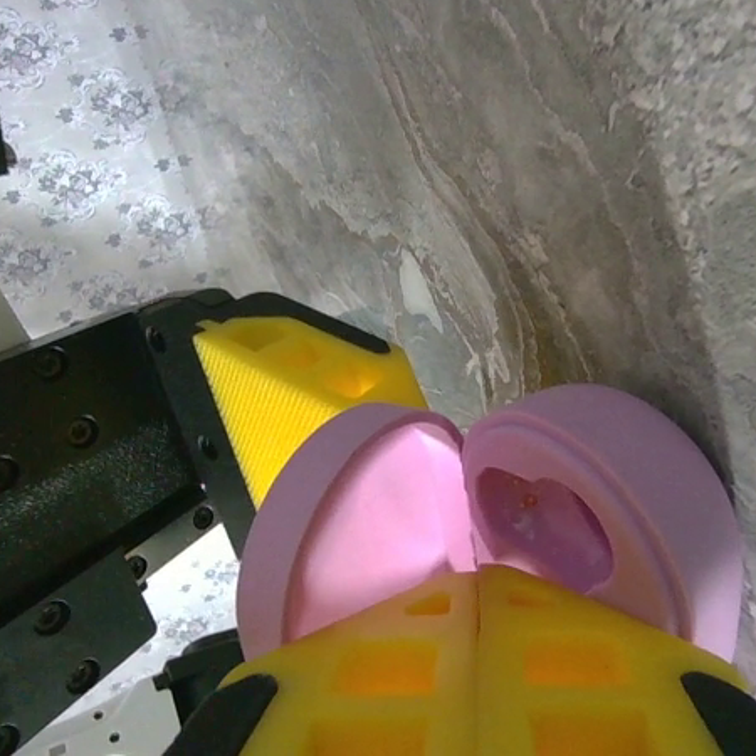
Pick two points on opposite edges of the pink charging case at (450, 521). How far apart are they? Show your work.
Physical size ≈ 6.2 cm
Edges: (254, 521), (735, 522)
Apparent size = √((735 - 254)² + (522 - 521)²) = 481 px
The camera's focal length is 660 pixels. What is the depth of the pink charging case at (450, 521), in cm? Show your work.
Distance from the camera = focal length · physical size / apparent size = 660 · 6.2 / 481 = 8.5 cm
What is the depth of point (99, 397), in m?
0.135
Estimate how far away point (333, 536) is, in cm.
8.9
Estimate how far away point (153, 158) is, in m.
0.628
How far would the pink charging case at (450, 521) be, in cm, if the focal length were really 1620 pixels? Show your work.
Distance from the camera = focal length · physical size / apparent size = 1620 · 6.2 / 481 = 20.9 cm
